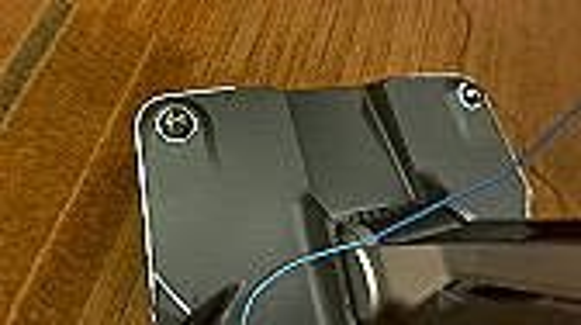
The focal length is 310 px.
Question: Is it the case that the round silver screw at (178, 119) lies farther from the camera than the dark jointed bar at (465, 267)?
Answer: Yes

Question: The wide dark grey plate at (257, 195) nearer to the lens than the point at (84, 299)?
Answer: Yes

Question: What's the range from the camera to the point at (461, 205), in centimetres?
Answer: The camera is 51.8 centimetres from the point at (461, 205).

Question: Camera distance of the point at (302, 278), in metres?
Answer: It's about 0.407 metres away.

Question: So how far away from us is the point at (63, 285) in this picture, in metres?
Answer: Roughly 0.613 metres.

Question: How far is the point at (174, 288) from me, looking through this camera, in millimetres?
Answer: Close to 383 millimetres.

